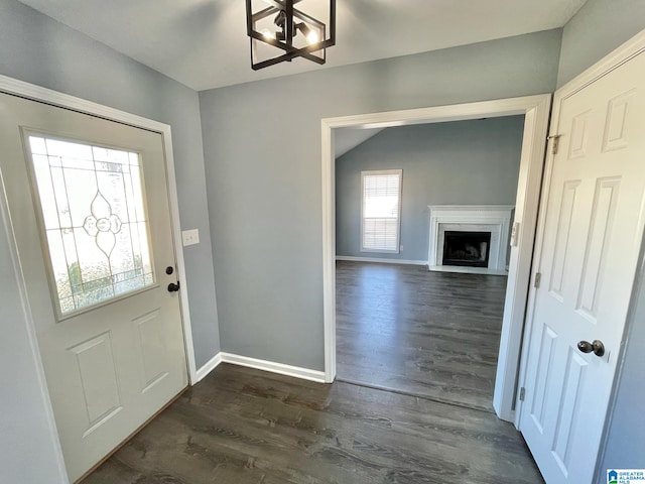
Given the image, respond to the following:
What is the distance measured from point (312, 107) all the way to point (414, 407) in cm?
231

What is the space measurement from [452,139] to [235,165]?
4728 mm

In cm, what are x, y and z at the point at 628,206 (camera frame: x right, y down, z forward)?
(111, -13, 93)

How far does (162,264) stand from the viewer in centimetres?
185

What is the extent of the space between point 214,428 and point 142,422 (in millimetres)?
499

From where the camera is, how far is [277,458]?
5.07ft

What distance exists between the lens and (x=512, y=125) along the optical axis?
4.78 metres

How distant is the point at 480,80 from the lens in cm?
151

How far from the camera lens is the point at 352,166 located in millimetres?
5980

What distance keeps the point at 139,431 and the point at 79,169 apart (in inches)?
67.2

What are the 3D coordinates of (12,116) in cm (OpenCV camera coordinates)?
(-136, -55, 113)

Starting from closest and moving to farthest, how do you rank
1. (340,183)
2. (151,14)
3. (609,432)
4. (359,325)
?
(609,432) → (151,14) → (359,325) → (340,183)

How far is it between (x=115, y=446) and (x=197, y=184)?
6.01 feet

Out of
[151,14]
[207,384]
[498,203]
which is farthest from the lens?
[498,203]

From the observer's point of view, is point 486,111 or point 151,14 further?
point 486,111

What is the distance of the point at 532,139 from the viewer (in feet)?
4.79

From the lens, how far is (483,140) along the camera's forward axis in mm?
4965

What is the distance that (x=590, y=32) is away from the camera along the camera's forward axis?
1158 millimetres

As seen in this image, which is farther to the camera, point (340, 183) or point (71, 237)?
point (340, 183)

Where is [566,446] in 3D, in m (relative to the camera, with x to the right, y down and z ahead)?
(1.16, 0.97, 1.22)

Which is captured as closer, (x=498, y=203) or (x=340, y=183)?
(x=498, y=203)

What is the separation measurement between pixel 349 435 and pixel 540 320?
1.38m

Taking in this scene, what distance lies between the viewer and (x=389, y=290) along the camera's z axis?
4324 mm
